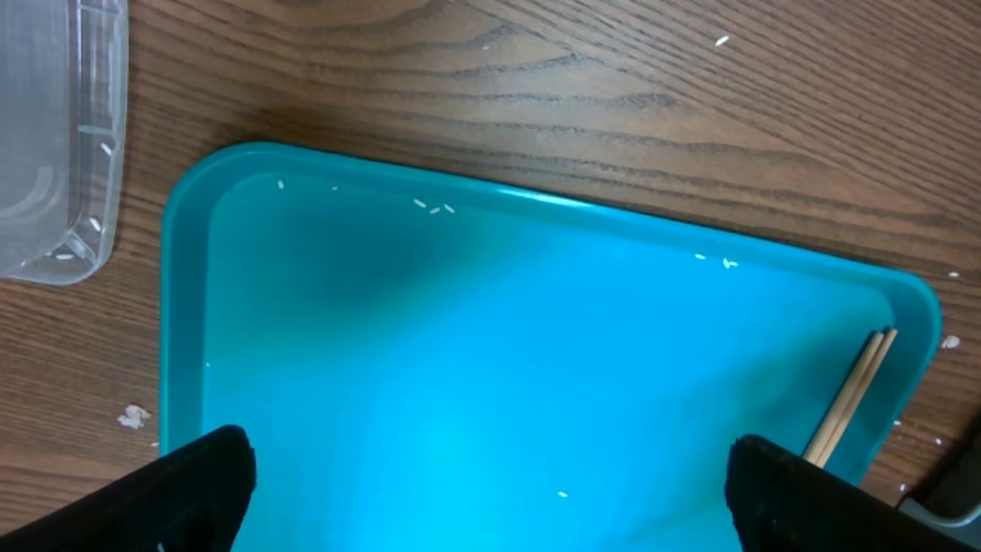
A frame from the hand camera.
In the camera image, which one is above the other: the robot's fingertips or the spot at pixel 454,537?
The robot's fingertips
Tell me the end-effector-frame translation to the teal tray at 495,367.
0.3 cm to the right / 9.3 cm down / 15.3 cm forward
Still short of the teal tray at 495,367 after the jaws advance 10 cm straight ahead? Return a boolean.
True
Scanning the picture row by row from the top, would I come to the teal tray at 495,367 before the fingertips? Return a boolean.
True
